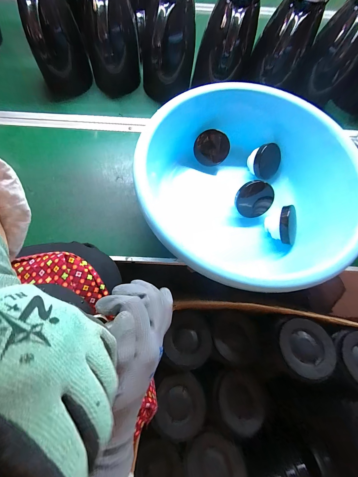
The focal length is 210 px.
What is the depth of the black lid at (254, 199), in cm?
46.1
